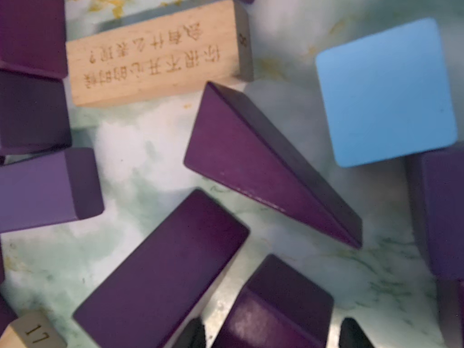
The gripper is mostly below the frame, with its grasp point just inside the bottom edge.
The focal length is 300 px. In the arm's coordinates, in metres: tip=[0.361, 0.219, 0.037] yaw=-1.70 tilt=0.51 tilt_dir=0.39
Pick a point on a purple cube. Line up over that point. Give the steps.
Purple cube: pixel (273, 330)
Spot straight below the gripper: (265, 335)
Gap right in the image: about 0.003 m
Gap up in the image: about 0.004 m
Image right, in the arm's axes = (cos(yaw), sin(yaw)) = (cos(-1.70), sin(-1.70)) = (-0.129, -0.992)
Image up, in the arm's axes = (-sin(yaw), cos(yaw)) = (0.992, -0.129)
Move = gap right * image right + gap up * image up = 0.003 * (-0.129, -0.992) + 0.004 * (0.992, -0.129) = (0.004, -0.003) m
New position = tip + move = (0.361, 0.219) + (0.004, -0.003) = (0.365, 0.216) m
Length of the move = sqrt(0.004^2 + (-0.003)^2) = 0.005 m
Already lined up (within 0.02 m)? 0.005 < 0.02, so yes
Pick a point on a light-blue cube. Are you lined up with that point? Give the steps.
Light-blue cube: pixel (387, 91)
Spot straight below the gripper: (265, 335)
Gap right in the image: about 0.033 m
Gap up in the image: about 0.069 m
Image right, in the arm's axes = (cos(yaw), sin(yaw)) = (cos(-1.70), sin(-1.70)) = (-0.129, -0.992)
Image up, in the arm's axes = (-sin(yaw), cos(yaw)) = (0.992, -0.129)
Move = gap right * image right + gap up * image up = 0.033 * (-0.129, -0.992) + 0.069 * (0.992, -0.129) = (0.064, -0.042) m
New position = tip + move = (0.361, 0.219) + (0.064, -0.042) = (0.425, 0.177) m
Length of the move = sqrt(0.064^2 + (-0.042)^2) = 0.077 m
Lined up (within 0.02 m)? 0.077 >= 0.02, so no
